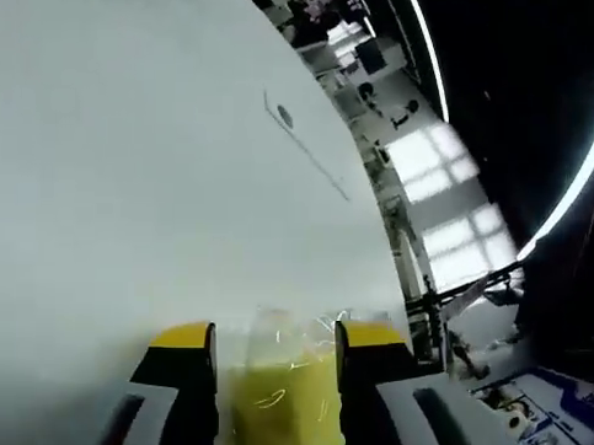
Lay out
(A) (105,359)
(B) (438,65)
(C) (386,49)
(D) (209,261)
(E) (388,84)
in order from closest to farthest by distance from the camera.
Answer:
1. (A) (105,359)
2. (D) (209,261)
3. (B) (438,65)
4. (C) (386,49)
5. (E) (388,84)

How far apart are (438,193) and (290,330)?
5.29 metres

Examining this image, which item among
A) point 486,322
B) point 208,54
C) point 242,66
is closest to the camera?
point 208,54

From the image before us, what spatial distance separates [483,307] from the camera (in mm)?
3445

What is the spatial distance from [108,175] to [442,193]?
213.10 inches

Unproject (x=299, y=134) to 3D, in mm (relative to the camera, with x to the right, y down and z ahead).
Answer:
(5, -140, 400)

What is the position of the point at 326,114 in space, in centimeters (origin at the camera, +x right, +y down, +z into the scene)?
(9.2, -31.9, 73.0)

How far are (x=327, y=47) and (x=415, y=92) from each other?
178.88 inches

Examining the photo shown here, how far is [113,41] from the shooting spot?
114 mm

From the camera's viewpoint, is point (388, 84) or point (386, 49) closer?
point (386, 49)

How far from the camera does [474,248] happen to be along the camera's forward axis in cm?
399.5

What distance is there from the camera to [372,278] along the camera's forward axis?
19.22 inches

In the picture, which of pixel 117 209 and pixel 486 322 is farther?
pixel 486 322

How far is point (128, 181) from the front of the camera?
0.365 feet

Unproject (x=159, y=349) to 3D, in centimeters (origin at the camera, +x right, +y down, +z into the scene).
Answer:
(-4.8, 4.7, 7.6)

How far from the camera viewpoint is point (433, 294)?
960 millimetres

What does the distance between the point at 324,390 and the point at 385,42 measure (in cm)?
699.5

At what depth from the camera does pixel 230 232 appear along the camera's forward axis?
6.84 inches

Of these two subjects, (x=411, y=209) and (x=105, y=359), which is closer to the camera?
(x=105, y=359)

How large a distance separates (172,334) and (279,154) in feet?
0.81

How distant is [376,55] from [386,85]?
323.9 centimetres

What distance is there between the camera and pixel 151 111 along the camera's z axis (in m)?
0.14

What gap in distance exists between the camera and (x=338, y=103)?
2849 millimetres
